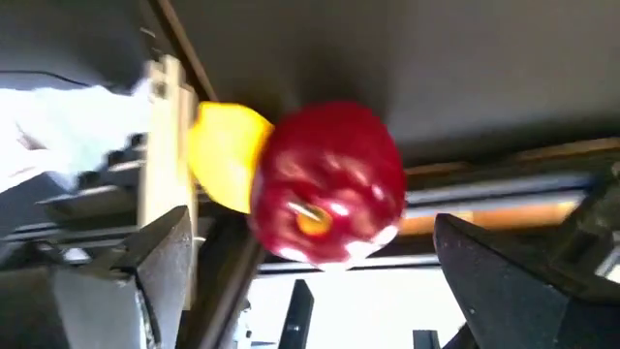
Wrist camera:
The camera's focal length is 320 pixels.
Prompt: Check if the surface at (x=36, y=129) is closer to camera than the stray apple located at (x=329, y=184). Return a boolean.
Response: false

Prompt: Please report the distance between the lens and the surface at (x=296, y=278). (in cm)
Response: 24.6

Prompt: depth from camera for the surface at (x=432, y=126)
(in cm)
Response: 17.1

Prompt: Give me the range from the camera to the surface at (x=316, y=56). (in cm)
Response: 16.2

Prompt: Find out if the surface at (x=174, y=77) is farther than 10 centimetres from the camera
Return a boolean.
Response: true

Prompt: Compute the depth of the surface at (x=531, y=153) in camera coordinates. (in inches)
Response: 6.5

